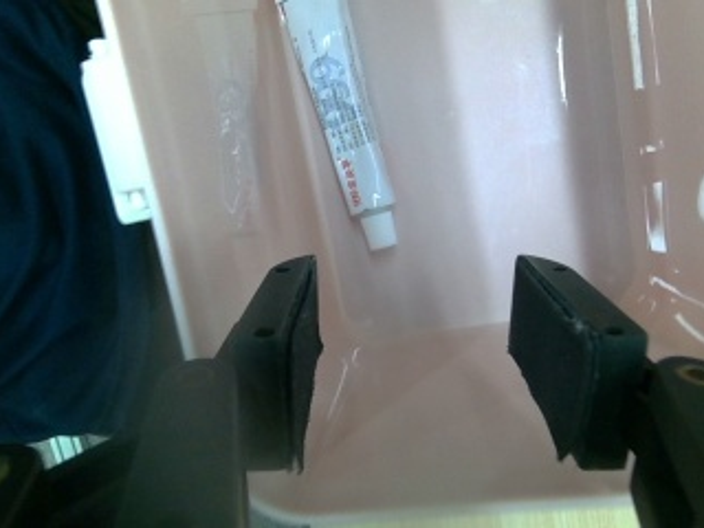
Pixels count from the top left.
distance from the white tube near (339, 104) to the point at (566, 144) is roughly 10.4 centimetres
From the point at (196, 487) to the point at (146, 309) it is 30.1 centimetres.
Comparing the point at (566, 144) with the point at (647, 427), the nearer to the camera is the point at (647, 427).
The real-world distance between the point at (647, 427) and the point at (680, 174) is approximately 18.5 centimetres.
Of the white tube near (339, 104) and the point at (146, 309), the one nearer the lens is the white tube near (339, 104).
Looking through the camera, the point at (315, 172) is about 23.9 centimetres away.
